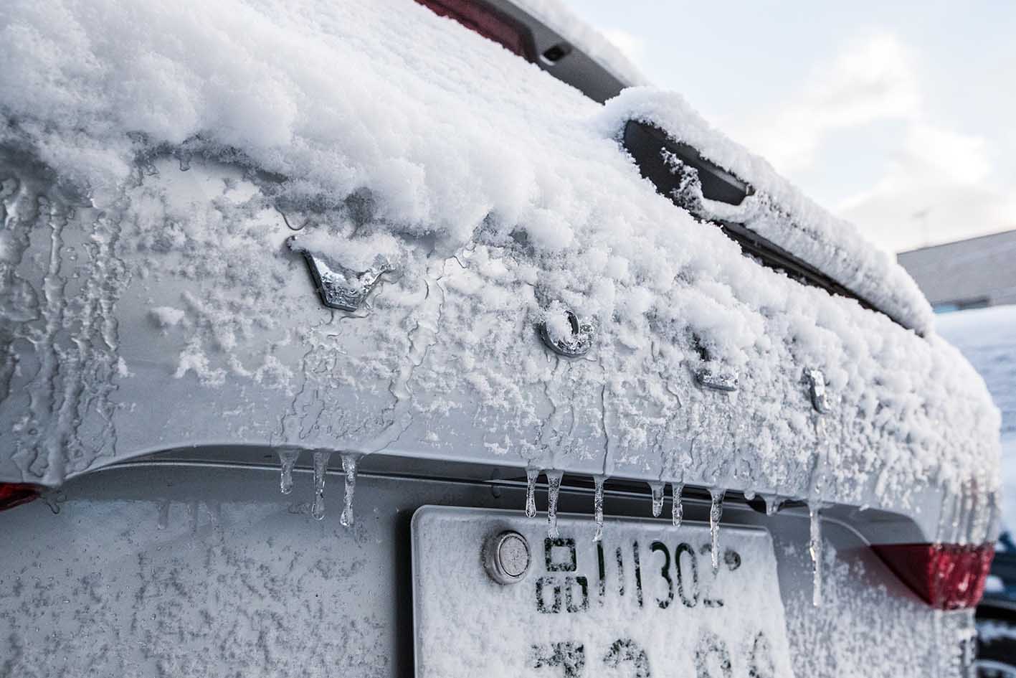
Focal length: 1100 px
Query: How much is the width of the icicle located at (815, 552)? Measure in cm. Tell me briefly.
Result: Looks like 1.3 cm.
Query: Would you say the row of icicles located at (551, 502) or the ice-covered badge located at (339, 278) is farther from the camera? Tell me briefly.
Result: Looks like the row of icicles.
